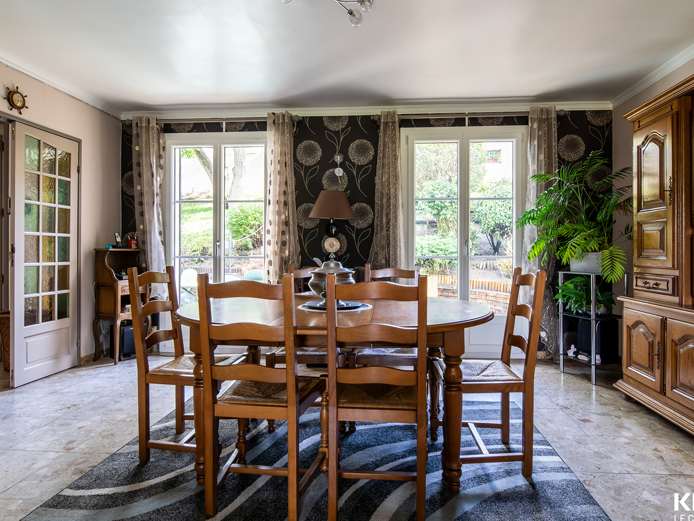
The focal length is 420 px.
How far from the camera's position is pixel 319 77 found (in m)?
3.71

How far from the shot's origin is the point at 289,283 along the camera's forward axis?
5.31 ft

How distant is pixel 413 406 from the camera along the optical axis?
1.74 metres

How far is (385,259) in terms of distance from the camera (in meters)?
4.36

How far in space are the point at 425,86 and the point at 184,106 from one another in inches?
102

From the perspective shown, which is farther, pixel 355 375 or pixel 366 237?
pixel 366 237

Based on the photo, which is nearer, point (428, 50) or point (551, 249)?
point (428, 50)

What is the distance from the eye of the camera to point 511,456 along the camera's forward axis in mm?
2069

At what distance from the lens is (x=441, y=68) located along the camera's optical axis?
3477 mm

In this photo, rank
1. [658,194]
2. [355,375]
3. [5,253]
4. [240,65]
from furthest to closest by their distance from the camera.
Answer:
[5,253], [240,65], [658,194], [355,375]

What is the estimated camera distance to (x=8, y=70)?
347cm

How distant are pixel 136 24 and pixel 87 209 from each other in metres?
2.21

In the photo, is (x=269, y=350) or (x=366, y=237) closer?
(x=269, y=350)

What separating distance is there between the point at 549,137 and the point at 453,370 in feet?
10.7

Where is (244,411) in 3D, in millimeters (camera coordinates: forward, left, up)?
(1789, 424, -626)

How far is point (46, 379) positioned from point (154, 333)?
2223mm

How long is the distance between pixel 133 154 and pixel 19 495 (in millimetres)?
3500

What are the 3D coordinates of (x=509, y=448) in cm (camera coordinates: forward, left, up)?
(235, -91, -105)

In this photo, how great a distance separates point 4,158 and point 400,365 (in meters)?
4.41

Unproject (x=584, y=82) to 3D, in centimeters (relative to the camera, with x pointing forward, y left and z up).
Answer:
(372, -218, 163)

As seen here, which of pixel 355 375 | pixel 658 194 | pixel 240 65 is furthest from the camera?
pixel 240 65

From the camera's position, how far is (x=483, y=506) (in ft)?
6.06

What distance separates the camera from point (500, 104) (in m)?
4.28
